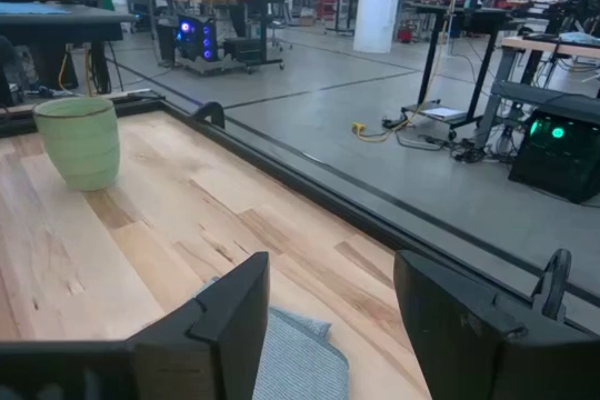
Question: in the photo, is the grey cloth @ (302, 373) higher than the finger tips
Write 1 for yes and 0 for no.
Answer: 0

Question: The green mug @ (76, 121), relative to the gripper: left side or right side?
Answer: left

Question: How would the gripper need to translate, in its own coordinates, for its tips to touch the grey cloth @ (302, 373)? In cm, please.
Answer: left by 1 centimeter / down by 14 centimeters / forward by 10 centimeters

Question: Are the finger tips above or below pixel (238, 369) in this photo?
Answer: above

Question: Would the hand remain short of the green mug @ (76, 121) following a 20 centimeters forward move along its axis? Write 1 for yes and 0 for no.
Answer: 1

